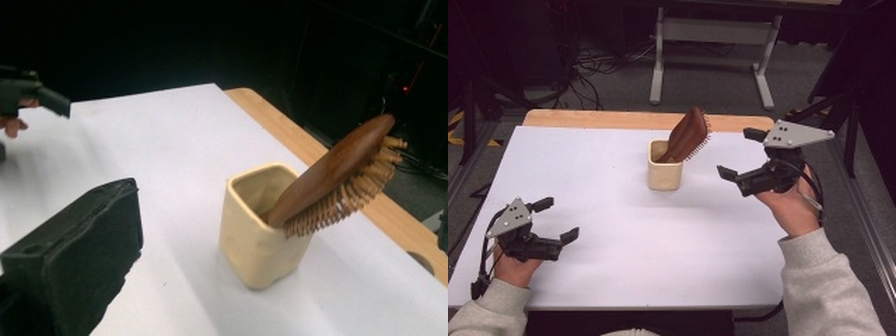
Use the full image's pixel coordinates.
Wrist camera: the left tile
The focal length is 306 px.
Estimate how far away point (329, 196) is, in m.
0.224
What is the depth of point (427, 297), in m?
0.367
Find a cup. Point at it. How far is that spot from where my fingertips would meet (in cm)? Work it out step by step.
Where the fingertips would meet: pixel (286, 185), depth ≈ 11.2 cm
Cup: pixel (261, 231), depth ≈ 27.0 cm
Forward = object depth - fingertip depth = 27.0 - 11.2 = 15.8 cm
Right of the fingertips ≈ -1.0 cm
Down from the fingertips ≈ 5.0 cm
Distance = √(forward² + right² + down²) = √(15.8² + (-1.0)² + 5.0²) = 16.6 cm
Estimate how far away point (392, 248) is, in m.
0.416
